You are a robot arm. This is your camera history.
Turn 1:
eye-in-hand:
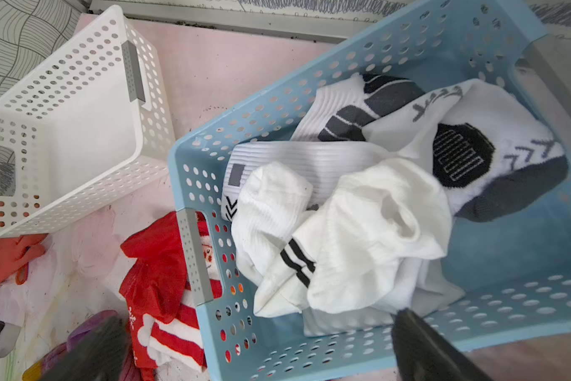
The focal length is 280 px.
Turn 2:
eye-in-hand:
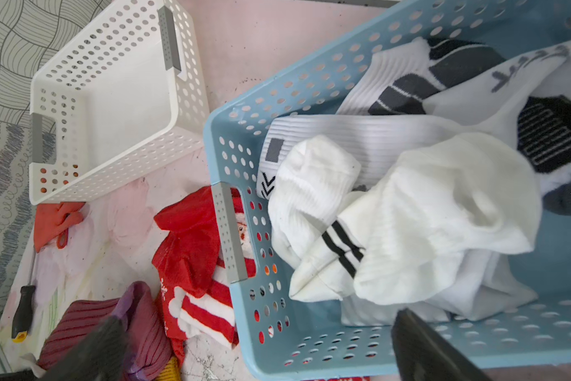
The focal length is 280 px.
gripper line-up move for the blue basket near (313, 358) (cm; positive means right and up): (4.1, -11.3)
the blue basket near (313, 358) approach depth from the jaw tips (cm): 6.0
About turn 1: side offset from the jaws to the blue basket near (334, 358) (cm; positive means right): 5.5
